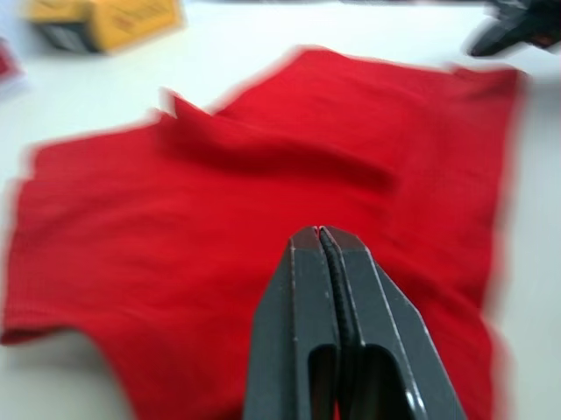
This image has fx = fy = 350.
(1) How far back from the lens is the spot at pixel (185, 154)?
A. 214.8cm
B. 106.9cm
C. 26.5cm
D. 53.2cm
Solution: C
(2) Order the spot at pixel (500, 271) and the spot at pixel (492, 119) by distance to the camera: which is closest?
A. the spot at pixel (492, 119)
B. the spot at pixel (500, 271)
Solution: B
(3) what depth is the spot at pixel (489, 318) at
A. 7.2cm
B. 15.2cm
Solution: B
